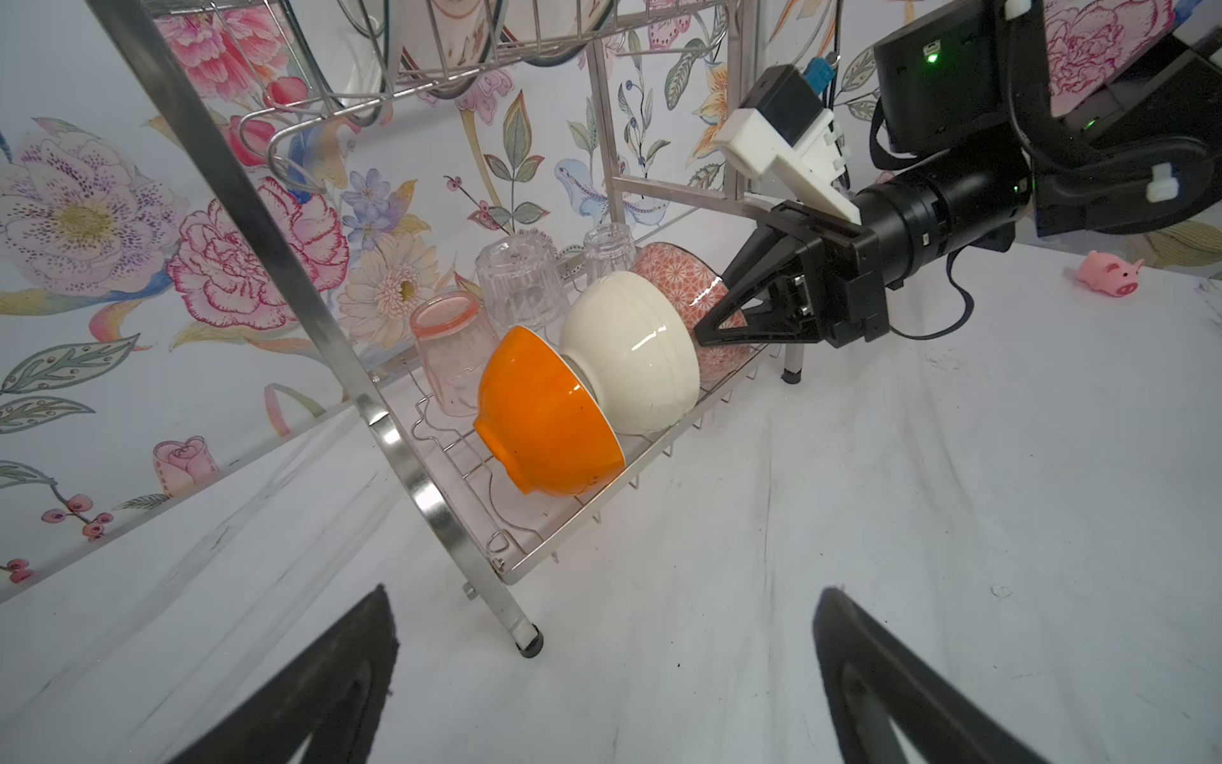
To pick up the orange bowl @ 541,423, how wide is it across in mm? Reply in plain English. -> I'd say 65 millimetres.
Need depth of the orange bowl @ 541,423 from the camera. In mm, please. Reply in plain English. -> Its depth is about 237 millimetres.
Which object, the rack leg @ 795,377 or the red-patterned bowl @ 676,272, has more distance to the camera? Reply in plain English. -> Farther: the rack leg
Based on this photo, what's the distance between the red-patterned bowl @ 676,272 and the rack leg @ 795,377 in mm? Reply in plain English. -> 183 millimetres
